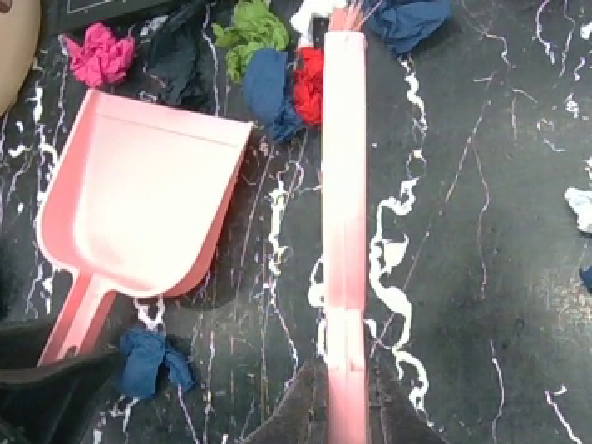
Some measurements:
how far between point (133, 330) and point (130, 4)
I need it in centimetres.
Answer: ~23.3 centimetres
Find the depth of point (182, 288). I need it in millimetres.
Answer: ~412 millimetres
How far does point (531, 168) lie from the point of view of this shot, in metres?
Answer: ~0.350 metres
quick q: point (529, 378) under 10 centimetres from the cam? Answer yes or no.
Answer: no
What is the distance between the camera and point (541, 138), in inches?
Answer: ~13.9 inches
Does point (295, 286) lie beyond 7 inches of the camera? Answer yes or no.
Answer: yes
